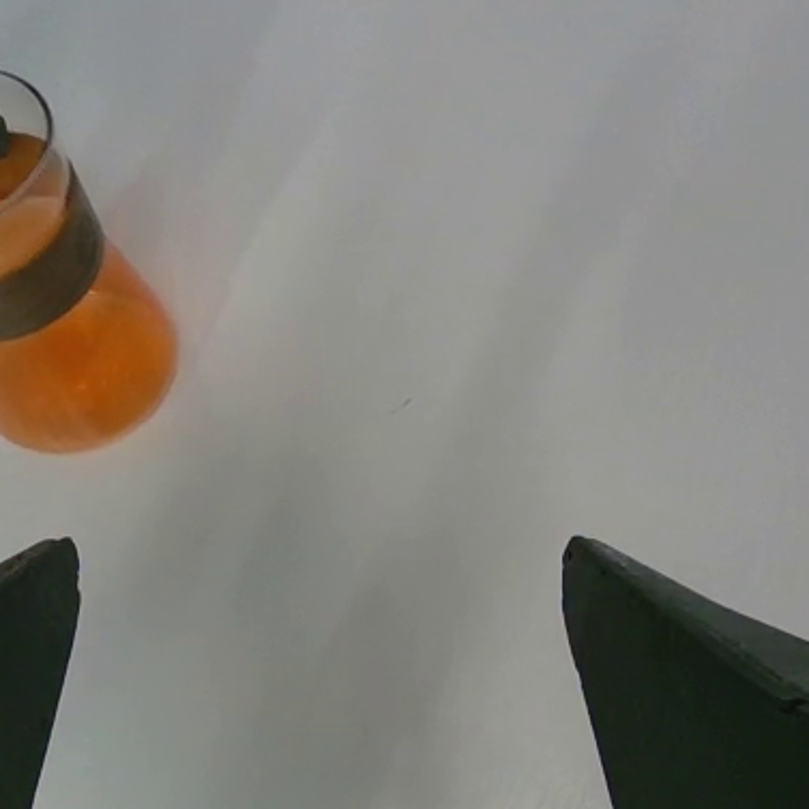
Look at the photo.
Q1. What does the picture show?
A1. A clear container with orange contents and a dark band stands at the left on a pale surface, with two dark gripper fingers at the bottom edge.

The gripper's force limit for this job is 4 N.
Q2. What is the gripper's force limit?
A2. The gripper's force limit is 4 N.

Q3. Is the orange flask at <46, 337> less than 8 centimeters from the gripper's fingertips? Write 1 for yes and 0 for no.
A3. 0

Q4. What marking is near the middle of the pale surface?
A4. A small dark streak

